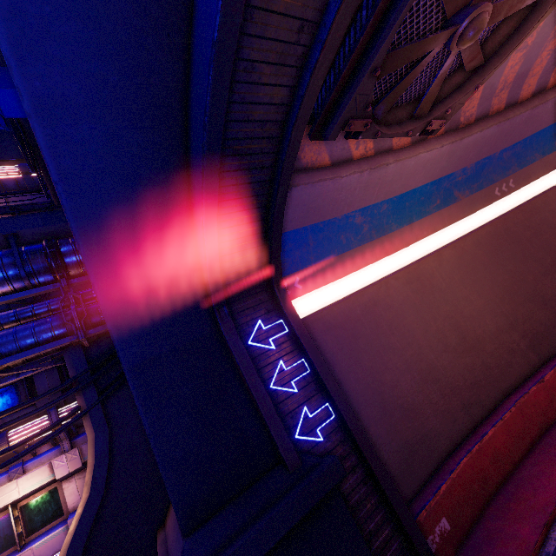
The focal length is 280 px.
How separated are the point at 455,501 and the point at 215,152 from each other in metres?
11.6

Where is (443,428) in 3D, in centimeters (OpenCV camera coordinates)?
(585, 533, 983)

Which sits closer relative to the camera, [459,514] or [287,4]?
[287,4]

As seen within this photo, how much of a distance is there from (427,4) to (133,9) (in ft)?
18.5

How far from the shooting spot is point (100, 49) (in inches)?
164

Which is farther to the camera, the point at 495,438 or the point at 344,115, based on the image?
the point at 495,438

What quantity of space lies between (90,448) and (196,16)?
39.6 ft

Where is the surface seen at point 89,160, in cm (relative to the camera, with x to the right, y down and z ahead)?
(-353, -220, 519)

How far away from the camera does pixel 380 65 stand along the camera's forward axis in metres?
5.61

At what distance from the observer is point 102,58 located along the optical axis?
4.27 metres

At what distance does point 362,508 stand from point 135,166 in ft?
32.8

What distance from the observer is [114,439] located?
9742 mm

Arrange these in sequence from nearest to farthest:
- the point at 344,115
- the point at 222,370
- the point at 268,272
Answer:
the point at 344,115 → the point at 222,370 → the point at 268,272

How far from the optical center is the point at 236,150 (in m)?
6.24

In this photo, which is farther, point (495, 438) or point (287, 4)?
point (495, 438)

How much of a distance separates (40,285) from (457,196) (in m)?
18.5

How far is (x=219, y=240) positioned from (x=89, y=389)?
24.8ft

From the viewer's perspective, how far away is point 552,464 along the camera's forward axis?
8664 millimetres

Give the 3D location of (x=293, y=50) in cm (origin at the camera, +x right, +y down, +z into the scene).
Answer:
(28, -423, 517)

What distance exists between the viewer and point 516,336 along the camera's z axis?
39.8 feet

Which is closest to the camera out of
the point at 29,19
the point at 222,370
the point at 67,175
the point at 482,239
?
the point at 29,19

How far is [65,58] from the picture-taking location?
4.05 m

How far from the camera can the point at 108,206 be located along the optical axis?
5.85 meters
